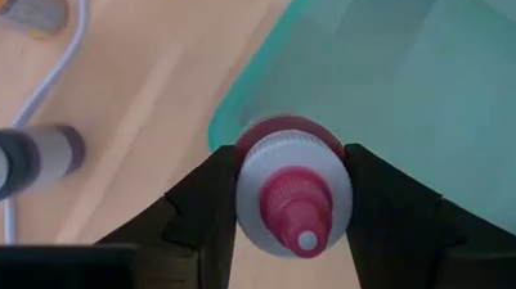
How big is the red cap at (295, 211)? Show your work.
Actual span ≈ 1.7 cm
Edge pixels: (295, 167), (295, 254)
Apparent span = 254 - 167 = 87 px
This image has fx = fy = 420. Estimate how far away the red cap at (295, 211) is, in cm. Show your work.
Distance from the camera = focal length * actual span / apparent span = 420 * 1.7 / 87 = 8.2 cm
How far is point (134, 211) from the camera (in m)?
0.266
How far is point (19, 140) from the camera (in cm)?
19.9
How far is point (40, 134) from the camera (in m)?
0.221
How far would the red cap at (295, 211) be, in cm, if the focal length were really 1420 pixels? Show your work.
Distance from the camera = focal length * actual span / apparent span = 1420 * 1.7 / 87 = 27.7 cm
